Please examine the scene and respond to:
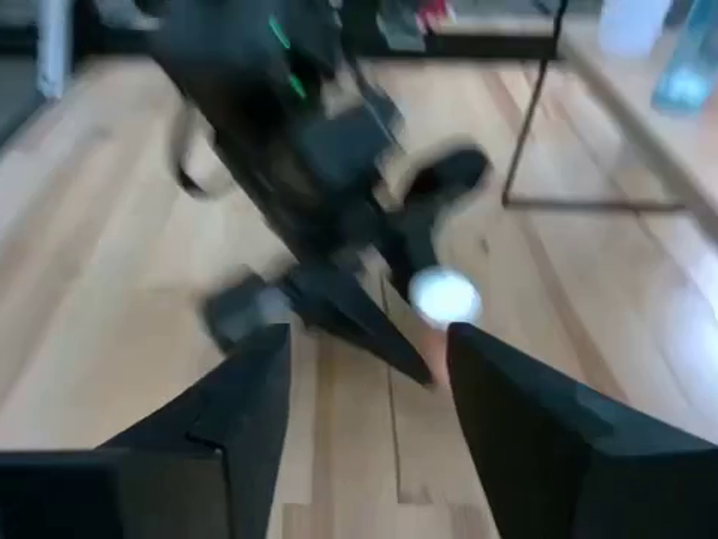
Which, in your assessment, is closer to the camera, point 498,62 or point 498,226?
point 498,226

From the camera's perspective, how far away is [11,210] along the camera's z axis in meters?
0.39

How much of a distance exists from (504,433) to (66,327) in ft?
1.03

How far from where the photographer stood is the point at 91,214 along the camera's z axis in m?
0.39

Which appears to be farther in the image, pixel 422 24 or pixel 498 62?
pixel 422 24

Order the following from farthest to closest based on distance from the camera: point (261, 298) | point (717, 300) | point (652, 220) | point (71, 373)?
point (652, 220)
point (717, 300)
point (71, 373)
point (261, 298)

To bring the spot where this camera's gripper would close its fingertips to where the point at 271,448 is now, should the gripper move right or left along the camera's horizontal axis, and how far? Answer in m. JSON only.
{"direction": "left", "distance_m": 0.020}

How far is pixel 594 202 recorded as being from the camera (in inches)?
17.29

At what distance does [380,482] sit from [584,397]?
203mm

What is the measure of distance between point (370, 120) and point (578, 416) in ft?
0.60

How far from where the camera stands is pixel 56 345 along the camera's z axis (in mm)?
299

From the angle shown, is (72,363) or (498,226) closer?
(72,363)

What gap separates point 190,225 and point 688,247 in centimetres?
40.1

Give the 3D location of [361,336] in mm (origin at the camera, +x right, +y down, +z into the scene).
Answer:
(1, 35, 256)

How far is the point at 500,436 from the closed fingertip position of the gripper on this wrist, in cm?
3.4

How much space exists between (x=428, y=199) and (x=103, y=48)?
58.6cm

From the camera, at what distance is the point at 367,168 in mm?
233

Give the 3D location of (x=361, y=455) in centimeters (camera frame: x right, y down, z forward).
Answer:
(0.1, 10.0, 26.3)

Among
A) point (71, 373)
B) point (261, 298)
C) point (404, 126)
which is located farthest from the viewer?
point (404, 126)

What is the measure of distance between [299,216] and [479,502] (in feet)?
0.56

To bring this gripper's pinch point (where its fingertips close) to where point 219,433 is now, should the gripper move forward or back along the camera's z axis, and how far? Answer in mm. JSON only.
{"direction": "back", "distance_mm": 49}

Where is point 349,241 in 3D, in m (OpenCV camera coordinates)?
(-0.006, -0.015, 0.267)

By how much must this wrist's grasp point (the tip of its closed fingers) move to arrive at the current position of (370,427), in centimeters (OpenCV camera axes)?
(0.1, 7.0, 16.5)

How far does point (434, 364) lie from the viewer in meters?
0.24

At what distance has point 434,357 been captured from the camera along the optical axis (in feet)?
0.78

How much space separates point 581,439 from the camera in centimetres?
6.2

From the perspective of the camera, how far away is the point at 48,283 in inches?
13.22
